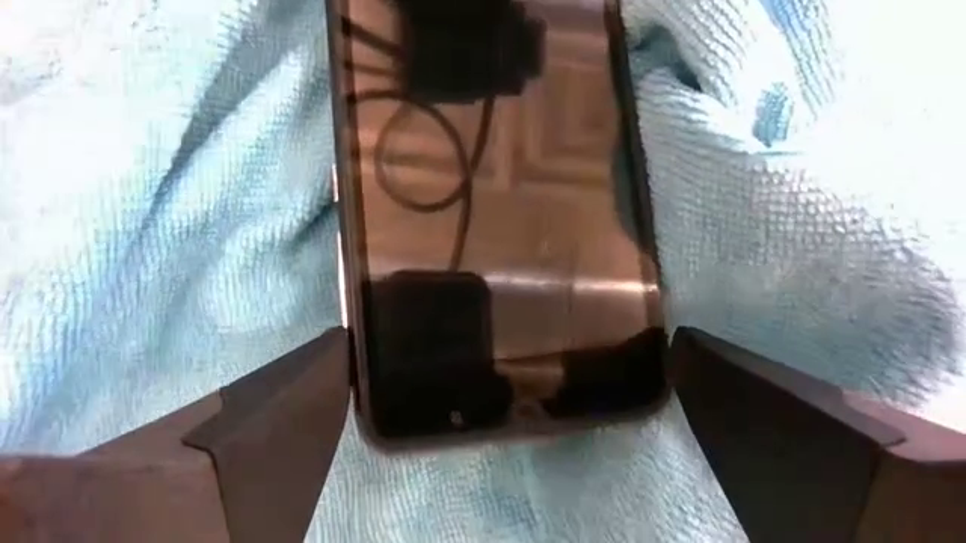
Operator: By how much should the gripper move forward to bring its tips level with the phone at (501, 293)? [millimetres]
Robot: 5
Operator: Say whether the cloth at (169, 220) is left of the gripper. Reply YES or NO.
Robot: YES
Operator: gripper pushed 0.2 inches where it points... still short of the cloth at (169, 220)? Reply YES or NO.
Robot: YES
